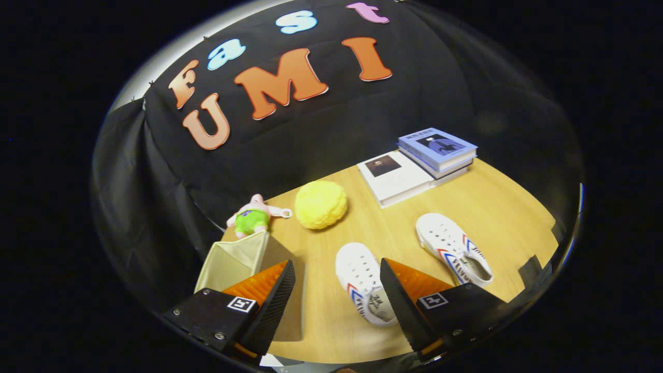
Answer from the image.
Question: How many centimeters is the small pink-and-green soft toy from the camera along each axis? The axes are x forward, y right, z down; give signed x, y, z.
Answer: 52.4, -29.5, 11.3

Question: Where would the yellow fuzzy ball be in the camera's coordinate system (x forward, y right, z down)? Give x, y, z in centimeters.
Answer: 43.5, -3.7, 2.1

